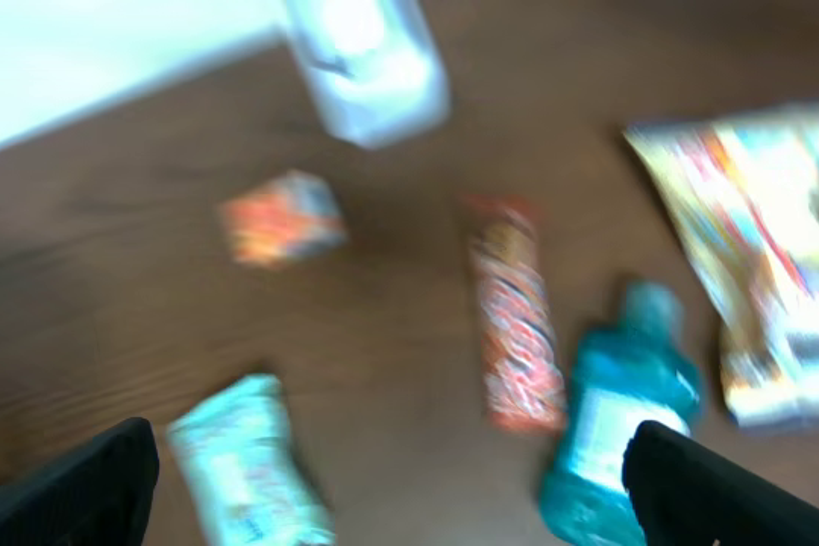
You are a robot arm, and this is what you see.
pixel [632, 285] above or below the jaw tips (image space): above
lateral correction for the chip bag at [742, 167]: right
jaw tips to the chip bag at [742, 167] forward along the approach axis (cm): 26.2
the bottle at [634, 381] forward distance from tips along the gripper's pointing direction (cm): 18.8
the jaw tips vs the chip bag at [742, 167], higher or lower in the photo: lower
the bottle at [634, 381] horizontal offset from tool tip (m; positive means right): 0.164
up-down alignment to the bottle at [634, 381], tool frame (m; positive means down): 0.133
